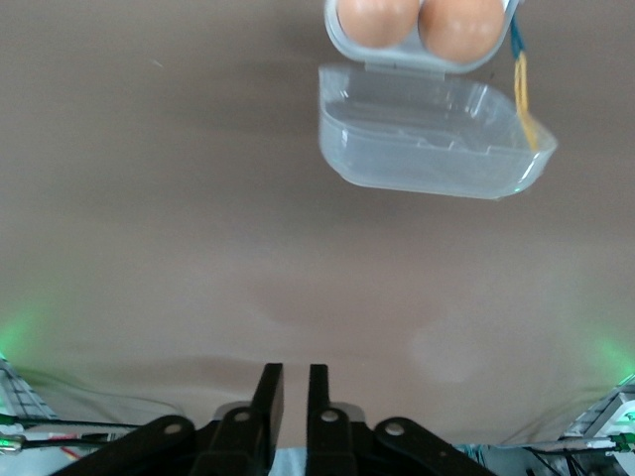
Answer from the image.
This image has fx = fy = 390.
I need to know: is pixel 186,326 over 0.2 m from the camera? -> Yes
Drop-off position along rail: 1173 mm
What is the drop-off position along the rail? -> The drop-off position along the rail is 1173 mm.
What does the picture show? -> A black robot gripper faces an open plastic container holding two brown eggs on a plain, light brownish surface, with green light at both sides.
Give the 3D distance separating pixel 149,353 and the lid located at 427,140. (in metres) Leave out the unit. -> 0.462
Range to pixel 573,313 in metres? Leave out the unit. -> 0.443
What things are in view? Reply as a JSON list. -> ["eggs", "plastic egg container", "blue and yellow strap", "black gripper jaws", "cables"]
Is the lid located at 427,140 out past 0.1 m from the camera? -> Yes
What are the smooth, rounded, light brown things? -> Eggs
